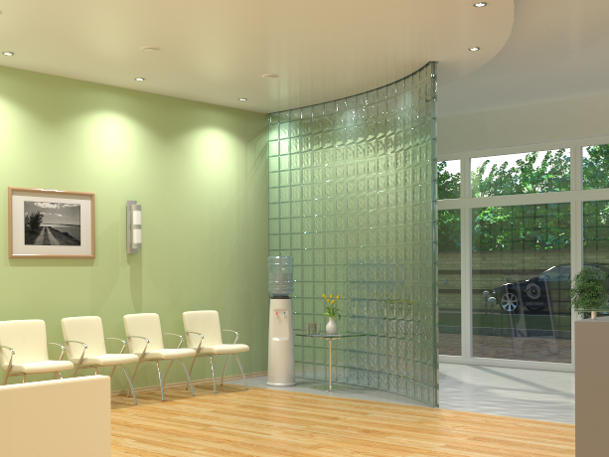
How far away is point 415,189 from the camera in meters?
9.05

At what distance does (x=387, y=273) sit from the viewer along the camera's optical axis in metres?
9.61

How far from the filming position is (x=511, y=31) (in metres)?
8.12

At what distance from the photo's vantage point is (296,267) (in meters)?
11.0

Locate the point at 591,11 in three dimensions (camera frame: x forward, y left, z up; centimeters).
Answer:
(752, -241, 182)

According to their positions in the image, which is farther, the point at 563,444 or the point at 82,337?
the point at 82,337

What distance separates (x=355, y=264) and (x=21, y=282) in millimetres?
3696

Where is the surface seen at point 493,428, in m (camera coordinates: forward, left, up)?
(7.32, -1.58, -1.68)

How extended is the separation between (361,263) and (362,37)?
3.14 metres

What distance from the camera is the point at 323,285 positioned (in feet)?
34.8

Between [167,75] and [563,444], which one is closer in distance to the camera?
[563,444]

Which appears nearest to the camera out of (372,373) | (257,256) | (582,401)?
(582,401)

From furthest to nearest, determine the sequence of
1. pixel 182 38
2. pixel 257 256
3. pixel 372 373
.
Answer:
pixel 257 256 → pixel 372 373 → pixel 182 38

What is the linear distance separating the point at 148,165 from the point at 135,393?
2.54m

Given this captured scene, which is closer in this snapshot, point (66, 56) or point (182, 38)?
point (182, 38)

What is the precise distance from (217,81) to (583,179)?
16.3 feet

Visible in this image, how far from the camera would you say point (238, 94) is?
1016 centimetres

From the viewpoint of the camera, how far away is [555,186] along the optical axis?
38.0ft

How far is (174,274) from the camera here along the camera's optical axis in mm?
10134

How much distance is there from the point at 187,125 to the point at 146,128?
0.61 m

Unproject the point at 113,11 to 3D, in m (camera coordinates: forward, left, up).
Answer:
(6.89, 1.47, 1.67)

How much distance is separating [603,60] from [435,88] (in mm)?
1988

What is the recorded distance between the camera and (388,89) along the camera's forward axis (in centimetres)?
967
